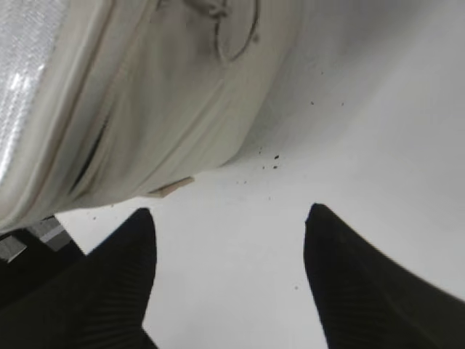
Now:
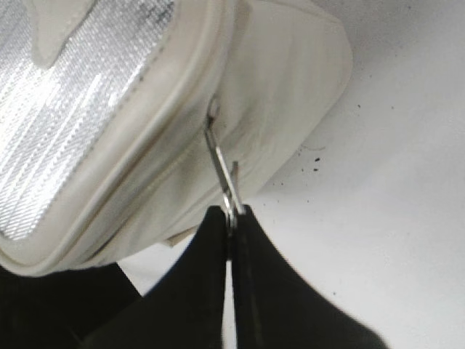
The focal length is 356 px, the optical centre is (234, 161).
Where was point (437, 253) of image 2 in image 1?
[384, 240]
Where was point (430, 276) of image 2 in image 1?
hidden
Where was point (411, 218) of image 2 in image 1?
[359, 209]
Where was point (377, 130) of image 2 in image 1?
[324, 127]
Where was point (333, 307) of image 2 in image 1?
on the gripper
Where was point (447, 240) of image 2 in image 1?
[391, 227]
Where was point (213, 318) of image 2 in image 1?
on the gripper
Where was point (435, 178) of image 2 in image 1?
[378, 171]
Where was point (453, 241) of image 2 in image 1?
[397, 229]
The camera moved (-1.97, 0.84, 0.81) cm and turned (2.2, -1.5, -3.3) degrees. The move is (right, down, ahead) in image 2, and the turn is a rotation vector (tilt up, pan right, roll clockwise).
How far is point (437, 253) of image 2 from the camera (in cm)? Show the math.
Same point in image 1: (384, 240)
Lens distortion: small
With the camera's turn undone = (384, 240) rotated by (-2.2, 1.5, 3.3) degrees = (391, 264)
Parallax in x = 391 − 437 = -46 px
Pixels from centre = 391 − 234 = 157 px
Depth = (focal length × move right − pixels from centre × move ahead) ÷ parallax = (356 × (-1.97) − 157 × 0.81) ÷ (-46) = (-701.32 − 127.17) ÷ (-46) = -828.49 ÷ (-46) = 18.0 cm
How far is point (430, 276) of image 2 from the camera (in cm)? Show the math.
Same point in image 1: hidden, so can't triangulate
Estimated depth ≈ 18.5 cm
